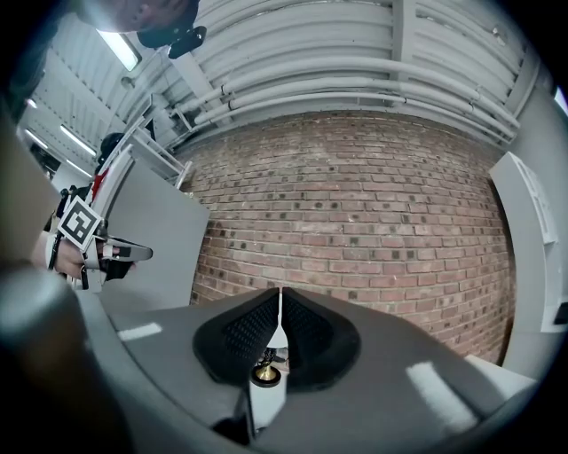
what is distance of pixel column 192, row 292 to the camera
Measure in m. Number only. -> 0.680
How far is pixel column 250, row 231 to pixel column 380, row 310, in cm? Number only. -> 71.8
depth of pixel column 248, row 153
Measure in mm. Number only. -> 966
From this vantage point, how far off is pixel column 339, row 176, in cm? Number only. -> 68.9
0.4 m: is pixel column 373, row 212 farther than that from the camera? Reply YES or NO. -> YES.
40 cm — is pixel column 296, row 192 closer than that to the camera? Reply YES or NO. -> NO.
